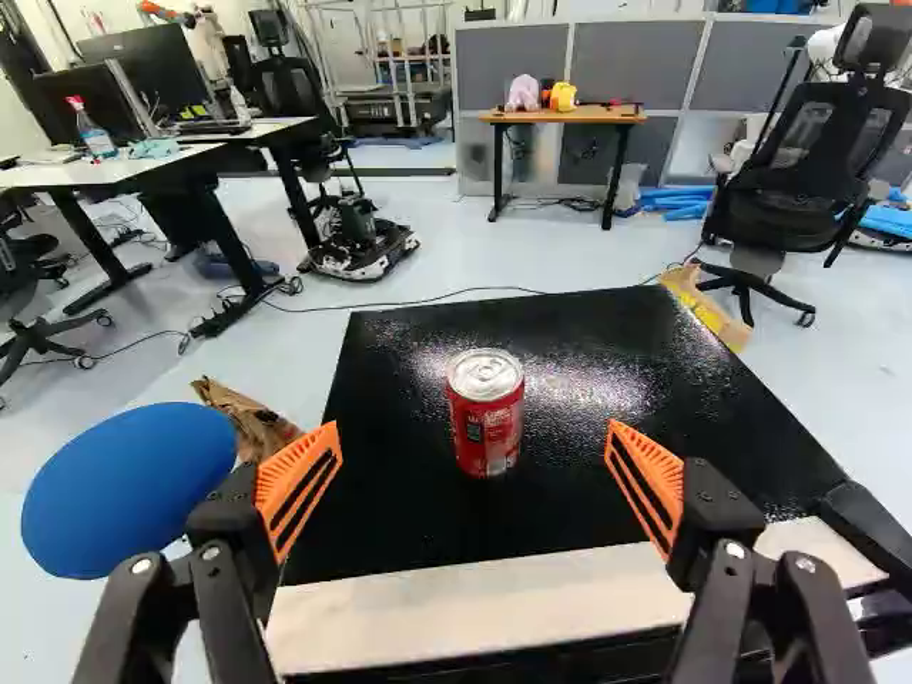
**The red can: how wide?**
Looks like 2.1 inches.

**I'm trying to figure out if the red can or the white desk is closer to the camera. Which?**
It's the red can.

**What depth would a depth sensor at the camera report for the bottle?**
It's about 55.0 inches away.

